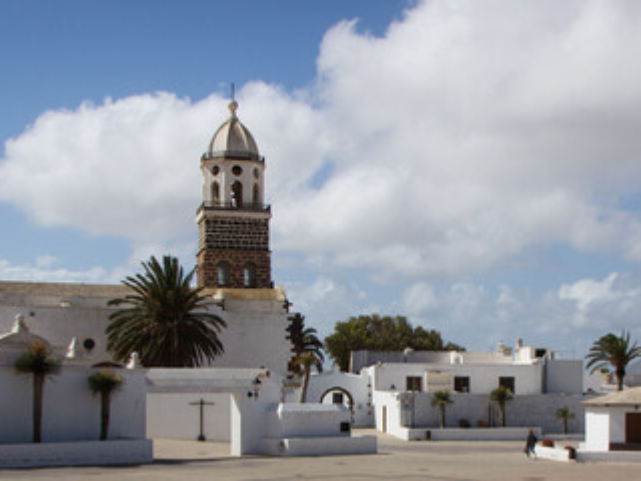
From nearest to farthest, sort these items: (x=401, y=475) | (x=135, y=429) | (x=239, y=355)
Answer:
(x=401, y=475), (x=135, y=429), (x=239, y=355)

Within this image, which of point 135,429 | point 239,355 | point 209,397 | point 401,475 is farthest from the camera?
point 239,355

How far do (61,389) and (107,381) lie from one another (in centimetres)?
131

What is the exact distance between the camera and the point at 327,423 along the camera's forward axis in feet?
126

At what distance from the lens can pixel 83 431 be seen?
1357 inches

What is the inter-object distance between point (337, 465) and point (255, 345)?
2205 centimetres

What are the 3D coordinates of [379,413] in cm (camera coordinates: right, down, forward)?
(278, 815, 5665)

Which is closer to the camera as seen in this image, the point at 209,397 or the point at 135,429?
the point at 135,429

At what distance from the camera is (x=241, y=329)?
54404 millimetres

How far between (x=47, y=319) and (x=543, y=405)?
2256 cm

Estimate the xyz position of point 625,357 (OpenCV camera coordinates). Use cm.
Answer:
(1515, 582, 5887)

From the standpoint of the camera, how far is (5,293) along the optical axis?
53.6 meters

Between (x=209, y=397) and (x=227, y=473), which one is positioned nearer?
(x=227, y=473)

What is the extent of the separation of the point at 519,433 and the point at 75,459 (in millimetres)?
24343

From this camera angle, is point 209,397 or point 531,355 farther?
point 531,355

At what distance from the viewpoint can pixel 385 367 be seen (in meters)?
57.2

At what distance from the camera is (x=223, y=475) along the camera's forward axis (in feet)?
93.2

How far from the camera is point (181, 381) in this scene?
122 feet

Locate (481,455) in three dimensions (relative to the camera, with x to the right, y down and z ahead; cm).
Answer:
(516, 690, 3833)

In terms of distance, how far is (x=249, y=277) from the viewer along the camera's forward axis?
206ft

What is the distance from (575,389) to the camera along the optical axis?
2315 inches

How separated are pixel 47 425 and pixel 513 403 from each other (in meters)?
26.8

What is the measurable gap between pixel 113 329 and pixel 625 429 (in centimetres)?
2254
